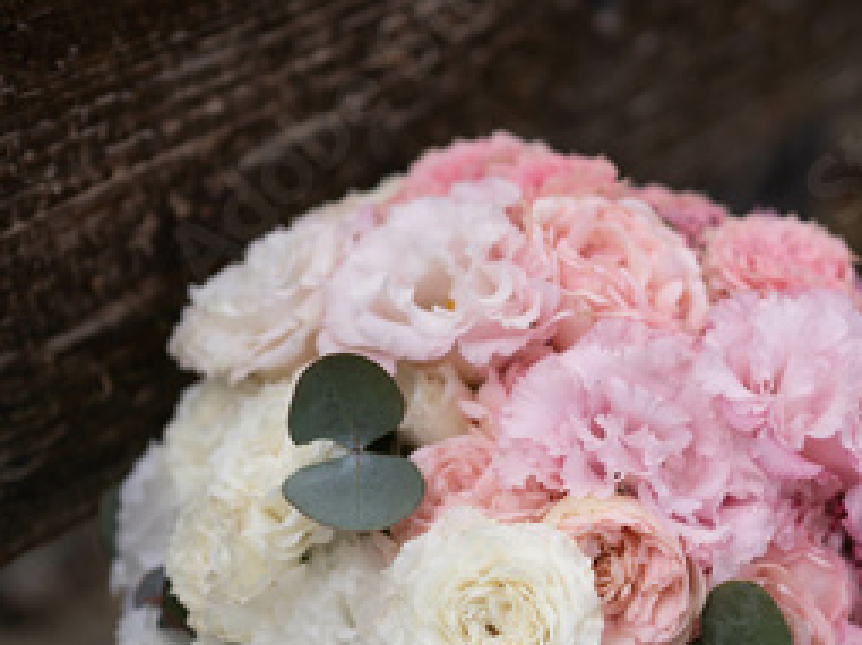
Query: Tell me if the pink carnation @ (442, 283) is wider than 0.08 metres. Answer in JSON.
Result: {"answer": false}
